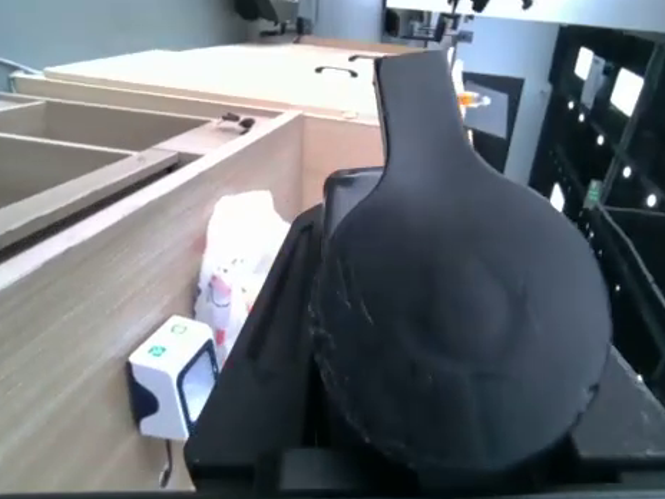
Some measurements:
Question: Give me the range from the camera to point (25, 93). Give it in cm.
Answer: That's 109.4 cm.

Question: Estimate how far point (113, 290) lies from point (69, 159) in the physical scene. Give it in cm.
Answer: Roughly 42.2 cm in a straight line.

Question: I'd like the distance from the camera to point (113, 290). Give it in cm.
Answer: The depth is 47.0 cm.

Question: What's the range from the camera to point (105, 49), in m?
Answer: It's roughly 1.363 m from the lens.

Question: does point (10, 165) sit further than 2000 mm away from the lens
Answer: no

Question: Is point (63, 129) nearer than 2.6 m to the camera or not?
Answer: yes

